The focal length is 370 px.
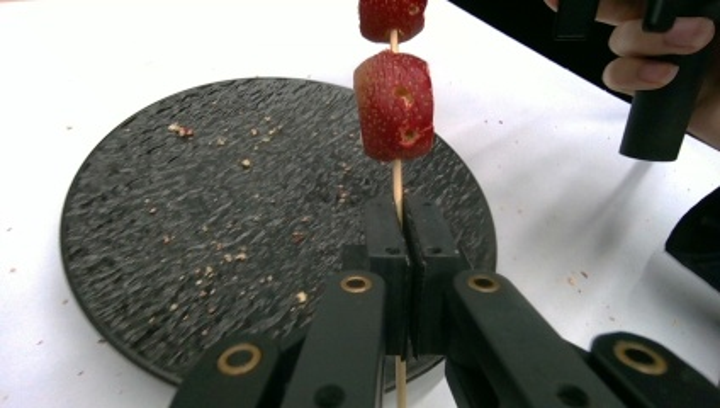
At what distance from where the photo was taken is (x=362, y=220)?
0.204 m

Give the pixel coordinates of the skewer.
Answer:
[396, 182]

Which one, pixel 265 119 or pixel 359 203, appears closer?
pixel 359 203

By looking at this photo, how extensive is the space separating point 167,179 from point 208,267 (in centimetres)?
5.7

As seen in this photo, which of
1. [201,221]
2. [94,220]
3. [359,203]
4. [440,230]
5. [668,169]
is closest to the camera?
[440,230]

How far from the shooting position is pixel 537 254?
22.7cm

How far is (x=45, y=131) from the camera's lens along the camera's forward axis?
21.0 centimetres

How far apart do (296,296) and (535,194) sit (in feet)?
0.630

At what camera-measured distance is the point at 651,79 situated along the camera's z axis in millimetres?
160

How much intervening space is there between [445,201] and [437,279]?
0.474 feet

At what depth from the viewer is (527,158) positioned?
0.968 feet

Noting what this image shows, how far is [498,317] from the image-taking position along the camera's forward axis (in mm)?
62

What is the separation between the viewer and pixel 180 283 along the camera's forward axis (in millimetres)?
153

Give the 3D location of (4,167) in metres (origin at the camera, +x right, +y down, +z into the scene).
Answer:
(-0.184, -0.019, 0.189)

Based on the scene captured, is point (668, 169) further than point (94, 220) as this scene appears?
Yes

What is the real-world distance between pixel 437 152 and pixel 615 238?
0.455ft

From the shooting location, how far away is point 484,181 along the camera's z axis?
26.5cm

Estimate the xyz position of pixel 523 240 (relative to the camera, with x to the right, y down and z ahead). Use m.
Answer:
(0.103, 0.023, 0.233)
